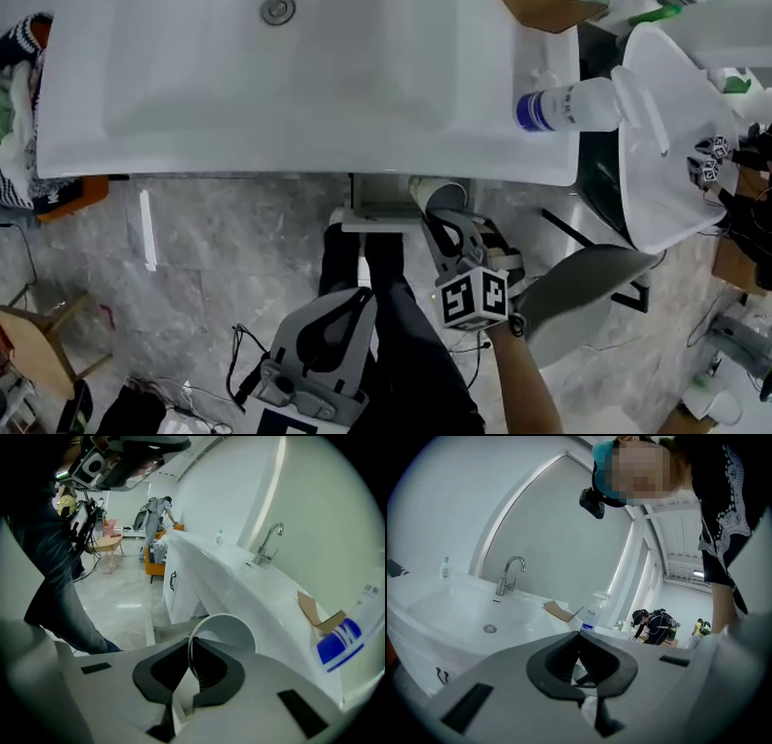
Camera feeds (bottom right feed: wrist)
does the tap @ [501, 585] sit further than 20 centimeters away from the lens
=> Yes
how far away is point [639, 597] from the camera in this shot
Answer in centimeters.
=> Point [639, 597] sits about 208.9 centimeters away.
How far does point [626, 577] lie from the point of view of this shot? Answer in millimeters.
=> Depth: 1365 millimeters.
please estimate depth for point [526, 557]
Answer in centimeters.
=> I'd say 72.6 centimeters.
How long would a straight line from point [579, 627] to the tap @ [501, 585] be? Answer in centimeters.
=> It comes to 54.3 centimeters.
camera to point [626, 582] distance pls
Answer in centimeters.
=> The camera is 137.4 centimeters from point [626, 582].
